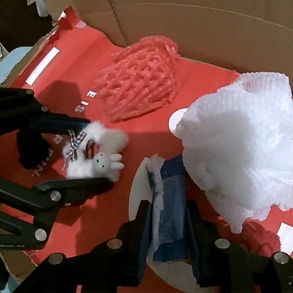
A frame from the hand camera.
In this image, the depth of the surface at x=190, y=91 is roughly 175 mm.
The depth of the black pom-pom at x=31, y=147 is 171 mm.
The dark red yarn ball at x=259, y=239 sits 89 mm from the camera.
